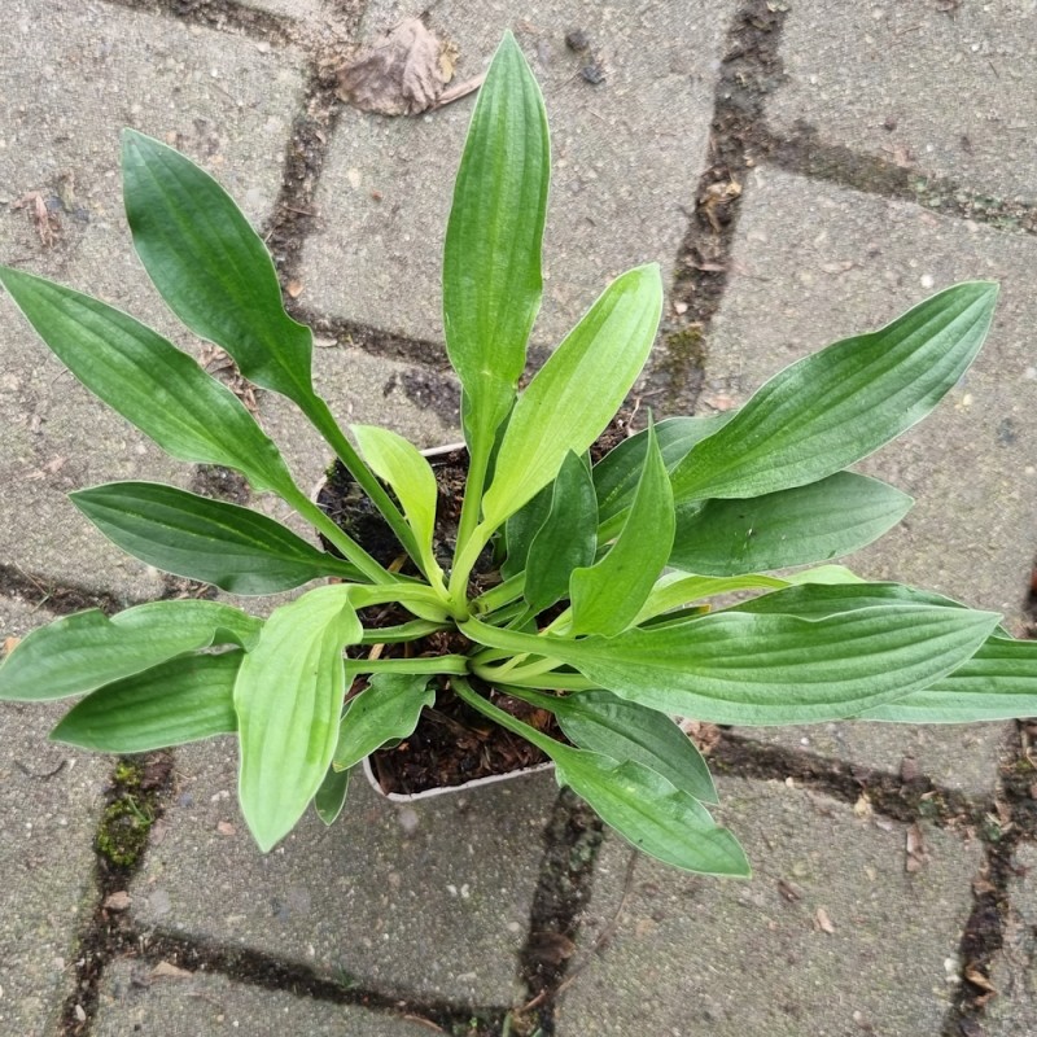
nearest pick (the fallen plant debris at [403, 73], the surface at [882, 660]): surface at [882, 660]
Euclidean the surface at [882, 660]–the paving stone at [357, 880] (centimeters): 21.2
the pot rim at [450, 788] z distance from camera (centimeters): 42.3
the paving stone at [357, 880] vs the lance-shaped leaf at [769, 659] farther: paving stone
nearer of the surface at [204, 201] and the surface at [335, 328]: surface at [204, 201]
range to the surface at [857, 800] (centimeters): 48.1
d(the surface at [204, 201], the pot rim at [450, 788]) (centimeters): 17.2
